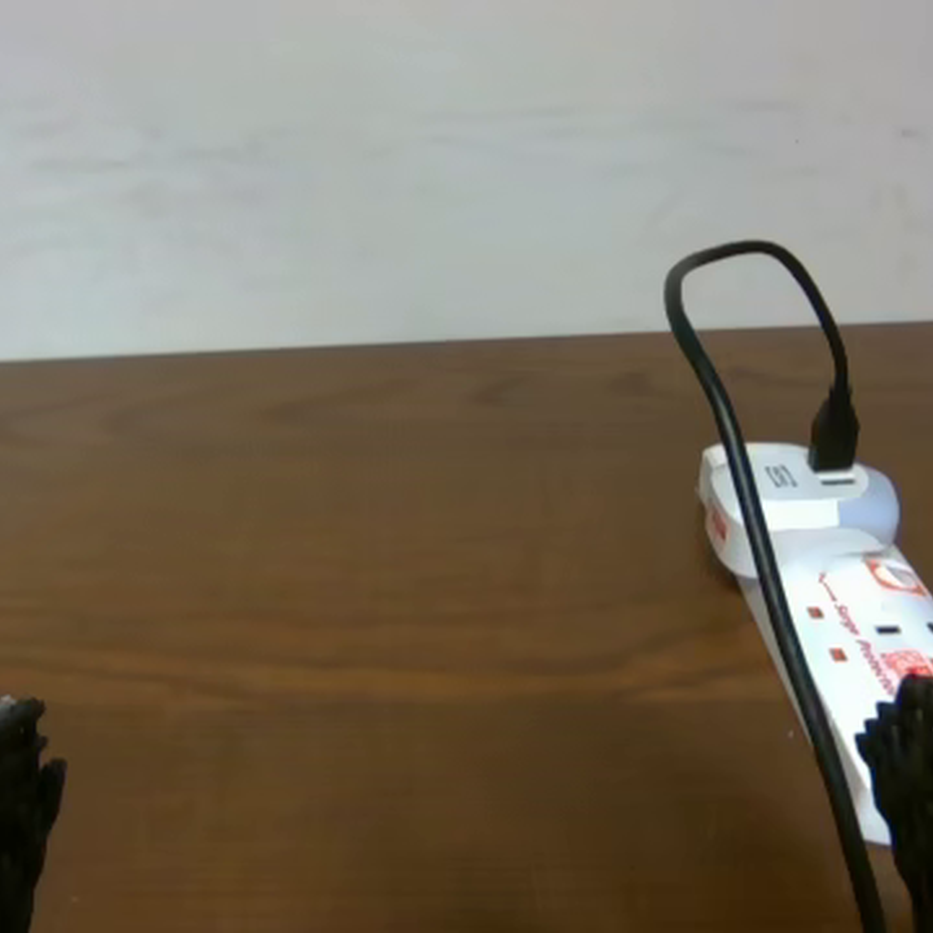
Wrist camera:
<question>The black plug, relative to the gripper: left side or right side?</question>
<answer>Right</answer>
<question>If the end effector travels 17 centimetres straight along where it's pointed, does it stop short of the black plug?</question>
<answer>Yep</answer>
